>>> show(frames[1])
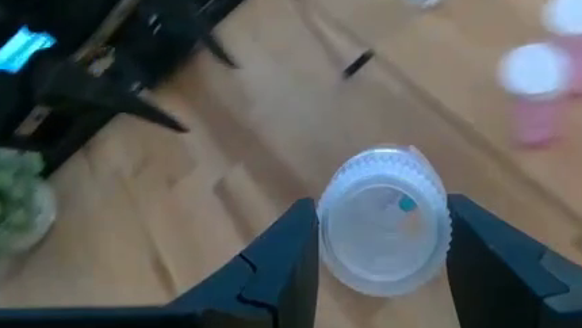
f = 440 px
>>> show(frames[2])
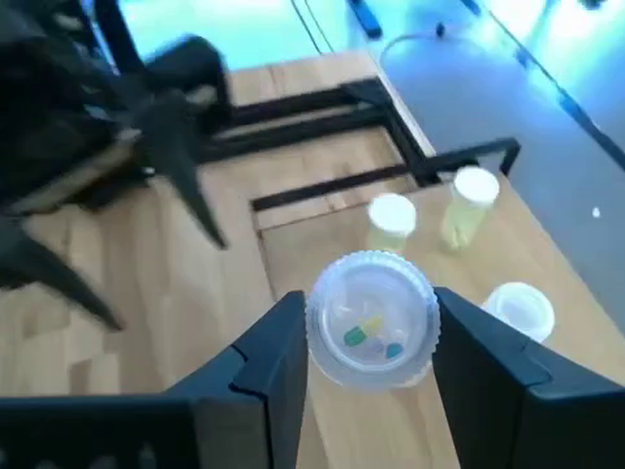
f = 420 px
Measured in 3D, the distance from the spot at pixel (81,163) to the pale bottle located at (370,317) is 18.7 cm.
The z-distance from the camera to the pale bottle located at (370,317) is 9.7 cm.
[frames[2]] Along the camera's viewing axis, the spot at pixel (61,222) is 50.2 cm out.
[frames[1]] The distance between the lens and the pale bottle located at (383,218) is 10.2 cm.
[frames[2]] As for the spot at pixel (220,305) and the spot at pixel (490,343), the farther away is the spot at pixel (220,305).
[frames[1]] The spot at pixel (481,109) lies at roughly 24.8 cm from the camera.
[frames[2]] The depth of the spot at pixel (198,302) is 43.8 cm.
